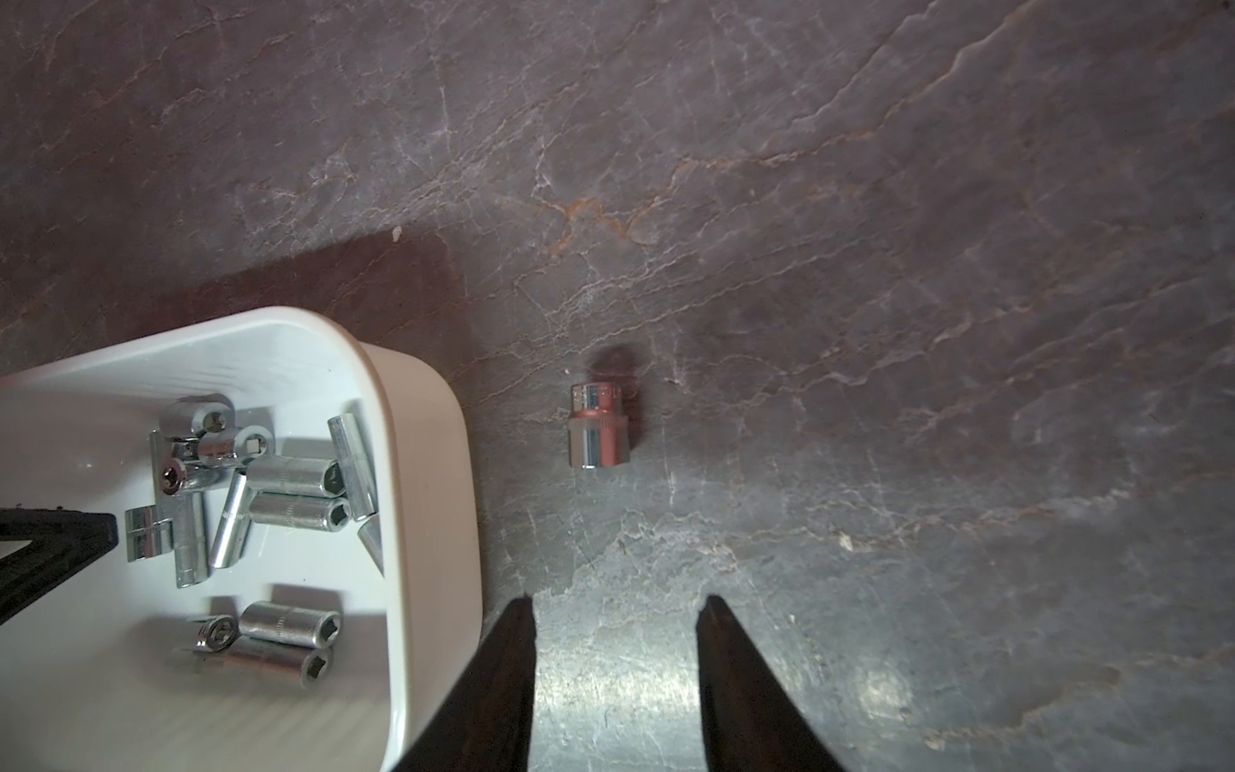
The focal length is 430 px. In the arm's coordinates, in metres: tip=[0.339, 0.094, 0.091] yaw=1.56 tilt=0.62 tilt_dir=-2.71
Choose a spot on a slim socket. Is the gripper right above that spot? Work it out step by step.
Slim socket: pixel (276, 473)
Going straight down, the gripper lands at: (670, 537)
Error right in the image ≈ -0.189 m
Error up in the image ≈ 0.017 m
Image right, in the arm's axes = (cos(yaw), sin(yaw)) = (cos(1.56), sin(1.56)) = (0.011, 1.000)
Image up, in the arm's axes = (-sin(yaw), cos(yaw)) = (-1.000, 0.011)
Move = error right × image right + error up × image up = -0.189 × (0.011, 1.000) + 0.017 × (-1.000, 0.011) = (-0.019, -0.189) m
New position = tip + move = (0.339, 0.094) + (-0.019, -0.189) = (0.320, -0.095) m
Distance to move = √((-0.019)² + (-0.189)²) = 0.190 m
Lined up (within 0.02 m)? 0.190 ≥ 0.02, so no
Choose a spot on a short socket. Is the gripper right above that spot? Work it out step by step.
Short socket: pixel (293, 625)
Going straight down, the gripper lands at: (670, 537)
Error right in the image ≈ -0.178 m
Error up in the image ≈ -0.050 m
Image right, in the arm's axes = (cos(yaw), sin(yaw)) = (cos(1.56), sin(1.56)) = (0.011, 1.000)
Image up, in the arm's axes = (-sin(yaw), cos(yaw)) = (-1.000, 0.011)
Move = error right × image right + error up × image up = -0.178 × (0.011, 1.000) + (-0.050) × (-1.000, 0.011) = (0.048, -0.179) m
New position = tip + move = (0.339, 0.094) + (0.048, -0.179) = (0.387, -0.085) m
Distance to move = √(0.048² + (-0.179)²) = 0.185 m
Lined up (within 0.02 m)? 0.185 ≥ 0.02, so no
